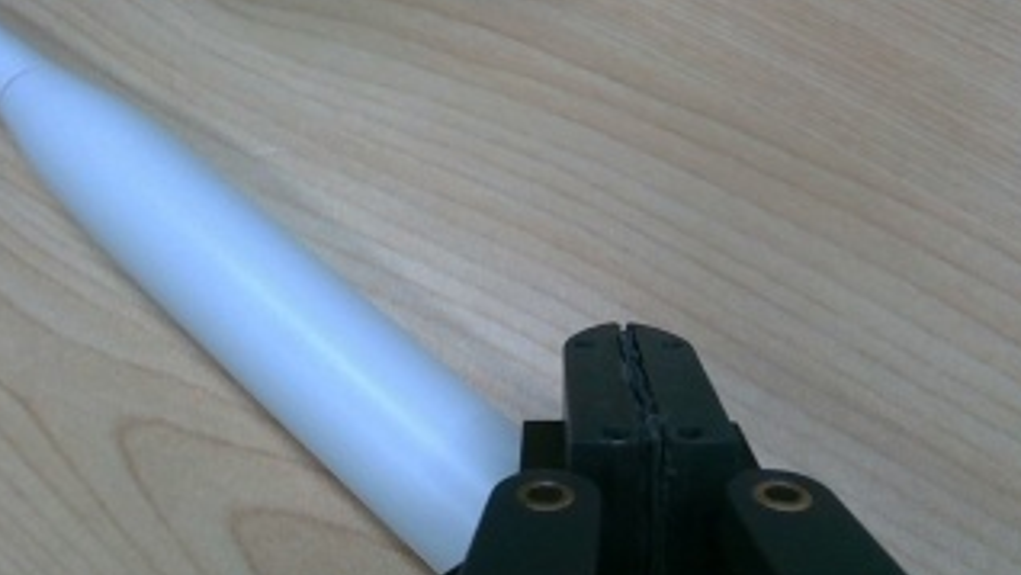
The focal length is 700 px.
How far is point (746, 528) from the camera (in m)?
0.066
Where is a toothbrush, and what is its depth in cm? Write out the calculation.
Location: (235, 297)
Opposite edges: (142, 289), (233, 194)
Apparent span = √((233 - 142)² + (289 - 194)²) = 132 px
Actual span ≈ 2.5 cm
Distance = focal length × actual span / apparent span = 700 × 2.5 / 132 = 13.3 cm
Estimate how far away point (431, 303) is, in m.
0.139
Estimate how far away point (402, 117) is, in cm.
15.6
